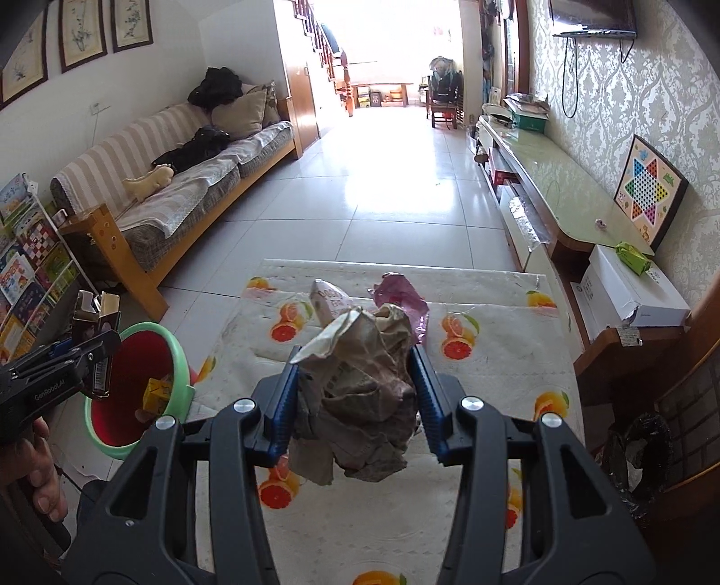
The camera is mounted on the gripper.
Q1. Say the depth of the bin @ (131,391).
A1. 37.7cm

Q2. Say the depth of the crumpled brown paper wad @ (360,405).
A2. 8.0cm

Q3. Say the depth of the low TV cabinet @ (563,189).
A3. 73.6cm

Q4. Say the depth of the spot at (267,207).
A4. 164.4cm

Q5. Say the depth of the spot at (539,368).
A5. 29.7cm

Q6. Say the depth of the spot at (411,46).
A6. 309.5cm

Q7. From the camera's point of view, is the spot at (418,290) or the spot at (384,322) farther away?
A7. the spot at (418,290)

